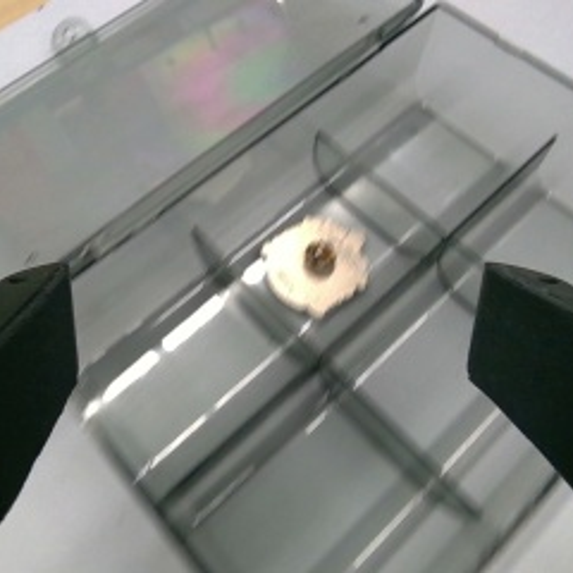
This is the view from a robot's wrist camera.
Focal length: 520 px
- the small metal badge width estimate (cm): 4.1
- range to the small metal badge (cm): 19.1
